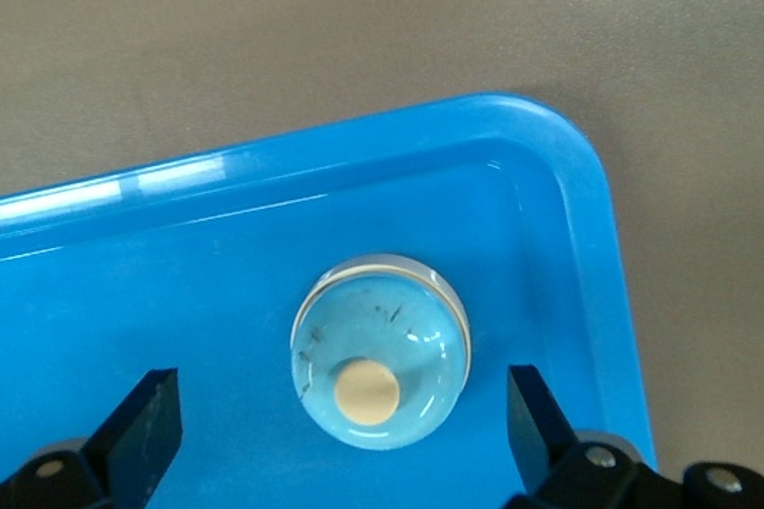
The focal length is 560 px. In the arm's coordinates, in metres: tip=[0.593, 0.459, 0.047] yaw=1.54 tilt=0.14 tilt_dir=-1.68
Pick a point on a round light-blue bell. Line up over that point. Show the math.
Round light-blue bell: pixel (378, 351)
Going straight down, the gripper lands at: (344, 373)
Error right in the image ≈ 0.009 m
Error up in the image ≈ 0.005 m
Image right, in the arm's axes = (cos(yaw), sin(yaw)) = (cos(1.54), sin(1.54)) = (0.031, 1.000)
Image up, in the arm's axes = (-sin(yaw), cos(yaw)) = (-1.000, 0.031)
Move = error right · image right + error up · image up = 0.009 · (0.031, 1.000) + 0.005 · (-1.000, 0.031) = (-0.005, 0.009) m
New position = tip + move = (0.593, 0.459) + (-0.005, 0.009) = (0.588, 0.468) m
Distance to move = √((-0.005)² + 0.009²) = 0.010 m
Already lined up (within 0.02 m)? 0.010 < 0.02, so yes
